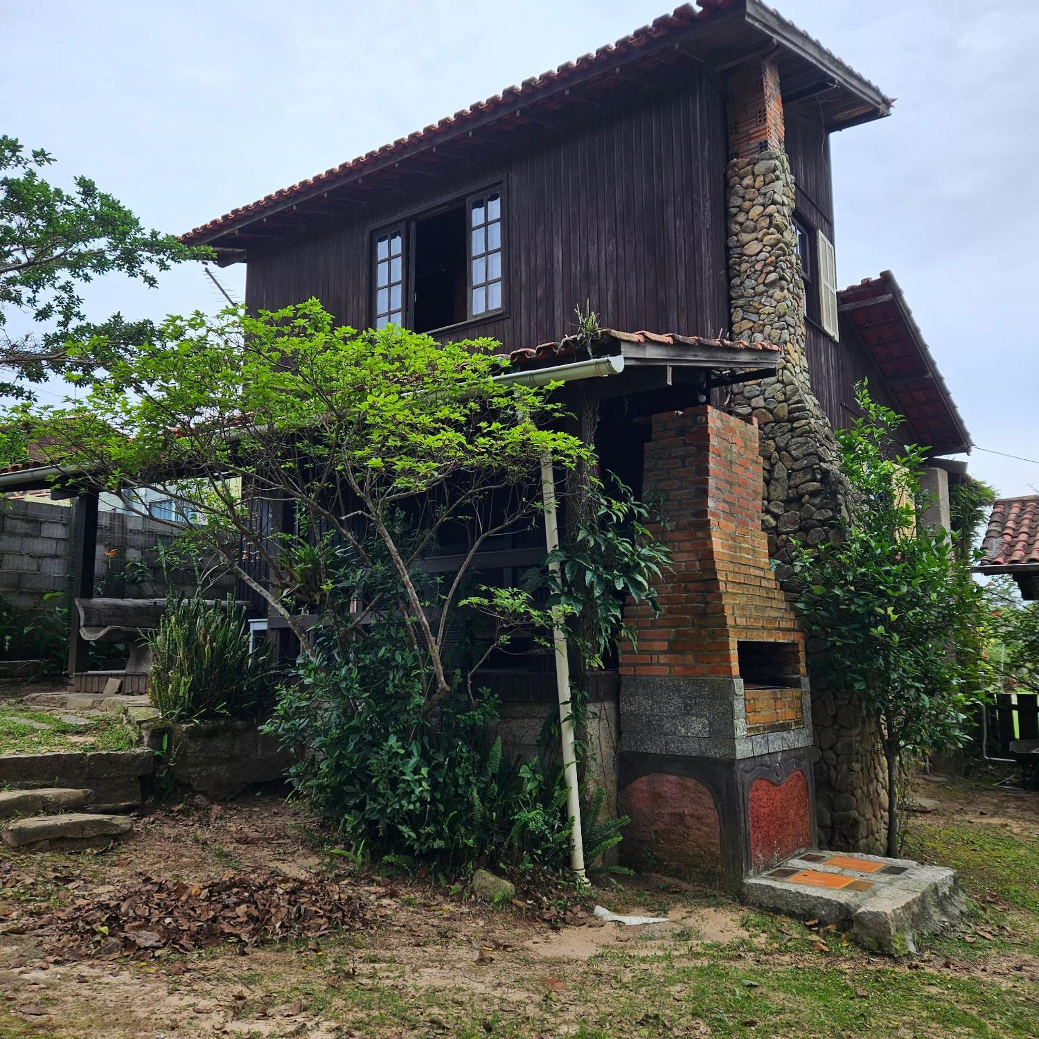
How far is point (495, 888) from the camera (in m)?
5.043
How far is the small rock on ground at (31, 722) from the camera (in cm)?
677.3
